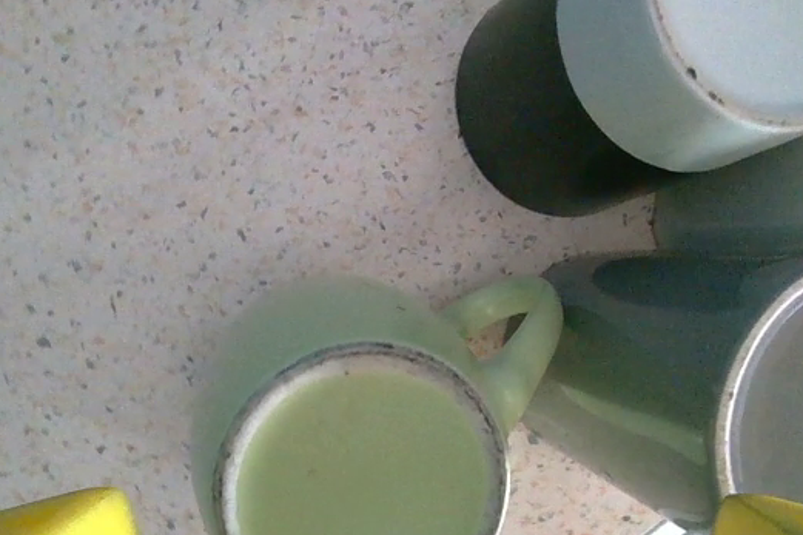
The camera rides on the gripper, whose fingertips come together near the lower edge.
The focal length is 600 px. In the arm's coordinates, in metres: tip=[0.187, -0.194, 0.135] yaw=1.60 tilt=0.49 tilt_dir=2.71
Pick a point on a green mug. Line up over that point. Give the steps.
Green mug: pixel (349, 467)
Going straight down, the gripper lands at: (393, 476)
Error right in the image ≈ -0.009 m
Error up in the image ≈ 0.002 m
Image right, in the arm's axes = (cos(yaw), sin(yaw)) = (cos(1.60), sin(1.60)) = (-0.029, 1.000)
Image up, in the arm's axes = (-sin(yaw), cos(yaw)) = (-1.000, -0.029)
Move = error right * image right + error up * image up = -0.009 * (-0.029, 1.000) + 0.002 * (-1.000, -0.029) = (-0.002, -0.009) m
Goal = tip + move = (0.187, -0.194) + (-0.002, -0.009) = (0.185, -0.203) m
Length of the move = sqrt((-0.002)^2 + (-0.009)^2) = 0.009 m
Lined up before the move (within 0.02 m)? 0.009 < 0.02, so yes
